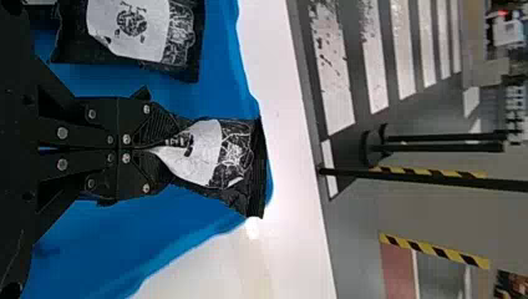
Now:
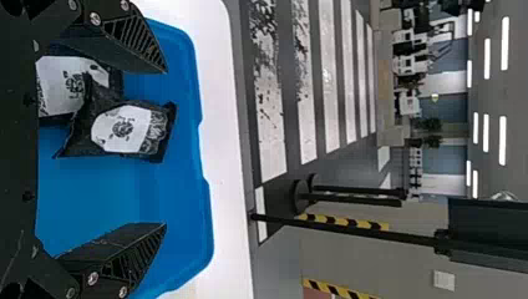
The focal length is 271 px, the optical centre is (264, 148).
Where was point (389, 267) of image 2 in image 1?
[485, 221]
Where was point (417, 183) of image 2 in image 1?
[518, 129]
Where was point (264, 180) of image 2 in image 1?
[330, 132]
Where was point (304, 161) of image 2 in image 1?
[374, 110]
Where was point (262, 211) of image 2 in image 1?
[330, 165]
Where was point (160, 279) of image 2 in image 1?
[208, 219]
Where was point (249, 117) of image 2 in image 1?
[309, 65]
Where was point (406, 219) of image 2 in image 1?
[508, 167]
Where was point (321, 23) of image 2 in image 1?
out of view
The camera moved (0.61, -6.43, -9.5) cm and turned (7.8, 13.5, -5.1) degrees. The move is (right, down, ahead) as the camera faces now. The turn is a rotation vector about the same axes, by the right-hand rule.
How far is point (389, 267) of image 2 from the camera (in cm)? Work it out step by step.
Match in image 1: (485, 221)
Lens distortion: small
Corrected for the turn = (485, 221) rotated by (-7.8, -13.5, 5.1) degrees = (394, 264)
Parallax in x = 394 - 389 = 5 px, too small to triangulate
Depth by eye ~ 218.0 cm
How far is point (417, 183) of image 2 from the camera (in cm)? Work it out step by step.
Match in image 1: (518, 129)
Lens distortion: small
Corrected for the turn = (518, 129) rotated by (-7.8, -13.5, 5.1) degrees = (418, 183)
Parallax in x = 418 - 417 = 1 px, too small to triangulate
Depth by eye ~ 1059.4 cm
